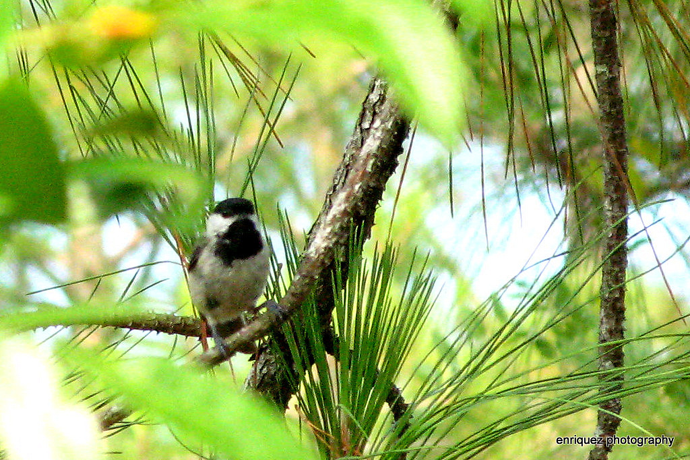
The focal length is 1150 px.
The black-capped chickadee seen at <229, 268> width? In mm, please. Roughly 56 mm.
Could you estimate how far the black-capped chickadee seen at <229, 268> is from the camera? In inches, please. Estimated at 31.6 in.
